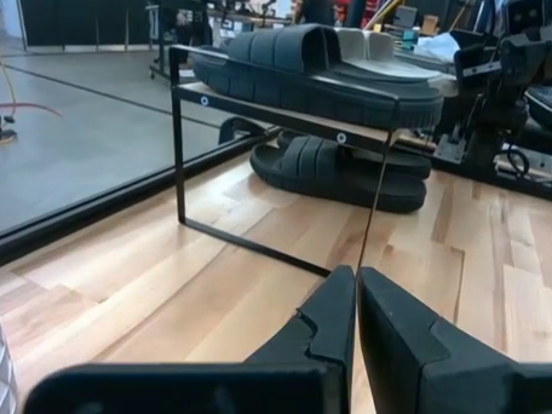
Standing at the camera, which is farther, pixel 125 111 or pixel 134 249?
pixel 125 111

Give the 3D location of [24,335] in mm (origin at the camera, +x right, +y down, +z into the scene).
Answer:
(-180, 94, 302)

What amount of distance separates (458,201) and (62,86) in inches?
139.30

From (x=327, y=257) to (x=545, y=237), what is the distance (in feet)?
1.126

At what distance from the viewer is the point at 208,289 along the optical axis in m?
0.360

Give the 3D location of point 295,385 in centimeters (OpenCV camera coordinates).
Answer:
(0.2, 1.6, 3.5)

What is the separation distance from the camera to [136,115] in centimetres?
289.0

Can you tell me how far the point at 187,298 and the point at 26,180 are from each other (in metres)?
2.024

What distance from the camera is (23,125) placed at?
2.631 m

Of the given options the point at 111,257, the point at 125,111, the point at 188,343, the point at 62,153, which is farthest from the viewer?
the point at 125,111

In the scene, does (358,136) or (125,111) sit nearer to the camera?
(358,136)

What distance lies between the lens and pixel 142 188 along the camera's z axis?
0.496 metres

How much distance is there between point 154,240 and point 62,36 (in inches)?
204.51

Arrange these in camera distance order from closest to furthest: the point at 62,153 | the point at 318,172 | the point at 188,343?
1. the point at 188,343
2. the point at 318,172
3. the point at 62,153

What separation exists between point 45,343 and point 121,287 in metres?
0.071

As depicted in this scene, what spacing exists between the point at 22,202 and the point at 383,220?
1.836 metres

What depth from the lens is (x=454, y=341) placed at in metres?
0.061

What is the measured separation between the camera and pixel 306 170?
0.554 meters

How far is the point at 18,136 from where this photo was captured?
248.0 cm

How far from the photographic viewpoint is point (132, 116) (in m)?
2.861

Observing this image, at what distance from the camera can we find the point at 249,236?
0.451 metres

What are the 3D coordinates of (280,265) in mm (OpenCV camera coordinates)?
(5, 60, 401)

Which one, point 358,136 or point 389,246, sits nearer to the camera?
point 358,136
